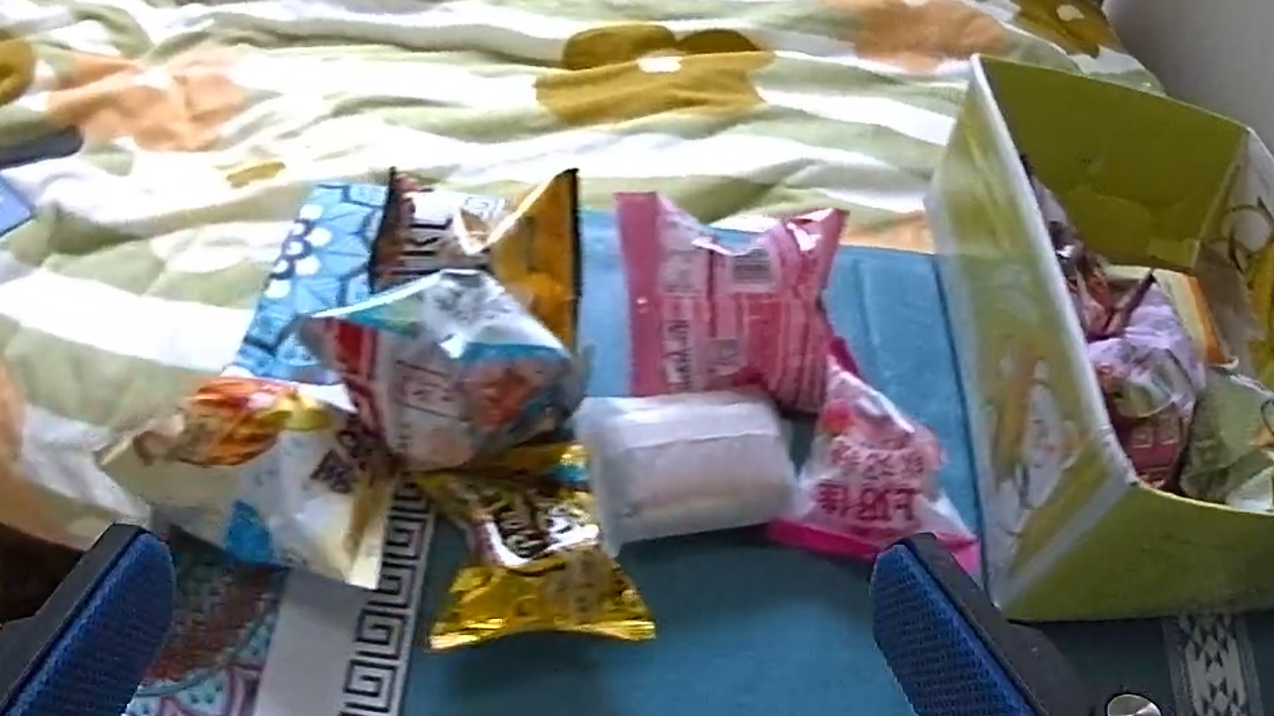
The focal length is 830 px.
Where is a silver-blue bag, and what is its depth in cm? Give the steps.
Pixel: (446, 372)
Opposite edges: (415, 280), (479, 461)
Apparent size = √((479 − 415)² + (461 − 280)²) = 192 px
Real size ≈ 7.5 cm
Depth = focal length × real size / apparent size = 830 × 7.5 / 192 = 32.4 cm
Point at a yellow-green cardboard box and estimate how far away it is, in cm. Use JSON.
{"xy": [1051, 420], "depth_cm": 28.3}
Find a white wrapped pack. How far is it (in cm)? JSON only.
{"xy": [680, 467], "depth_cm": 33.1}
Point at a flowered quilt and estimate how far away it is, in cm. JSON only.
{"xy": [458, 41], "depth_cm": 90.9}
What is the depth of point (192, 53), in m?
0.92
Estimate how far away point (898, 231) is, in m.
0.72
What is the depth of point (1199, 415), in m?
0.30
